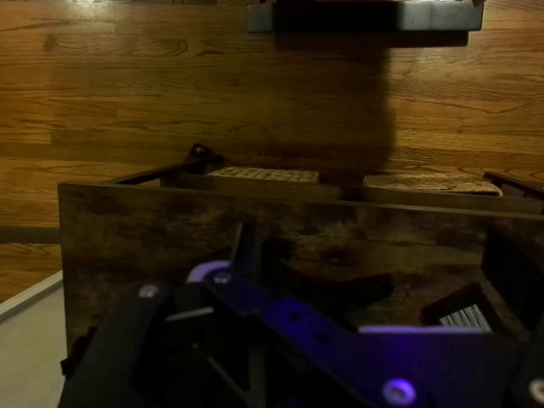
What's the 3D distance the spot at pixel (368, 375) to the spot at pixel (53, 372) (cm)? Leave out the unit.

93.3

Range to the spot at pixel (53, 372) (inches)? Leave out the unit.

33.0

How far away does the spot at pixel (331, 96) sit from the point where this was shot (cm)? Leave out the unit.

133.5

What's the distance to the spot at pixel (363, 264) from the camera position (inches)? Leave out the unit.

24.2

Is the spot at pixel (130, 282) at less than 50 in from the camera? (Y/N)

Y

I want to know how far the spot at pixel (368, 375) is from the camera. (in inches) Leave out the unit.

2.8

